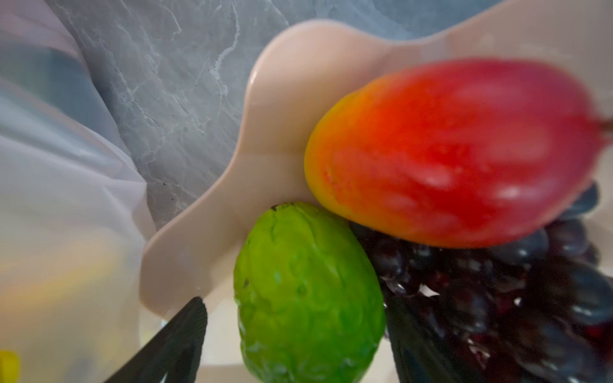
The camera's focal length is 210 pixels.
(1) How much distance lies between the grapes at 497,281 and pixel 154,344, point to point? Use a full sentence.
Solution: Measured in 3D, the distance from the grapes at 497,281 to pixel 154,344 is 12.1 cm.
(2) What distance is pixel 278,323 from the camera at? Use a full sentence.
Solution: Pixel 278,323 sits 6.8 cm from the camera.
(3) What distance is the grapes at 497,281 from the camera at? Use a full sentence.
Solution: The distance from the camera to the grapes at 497,281 is 8.0 cm.
(4) How far off is pixel 307,358 from whoever took this picture? Use a full sentence.
Solution: Judging by eye, pixel 307,358 is 6.7 cm from the camera.
(5) Can you tell how far pixel 193,16 is from the camera? Use a full sentence.
Solution: Pixel 193,16 sits 13.7 cm from the camera.
(6) Pixel 78,25 or pixel 516,267, which one's closer? Use a full sentence.
Solution: When pixel 516,267 and pixel 78,25 are compared by distance to the camera, the closer is pixel 516,267.
(7) In this picture, how far from the camera is pixel 154,344? Use a full sentence.
Solution: The estimated depth of pixel 154,344 from the camera is 6.8 cm.
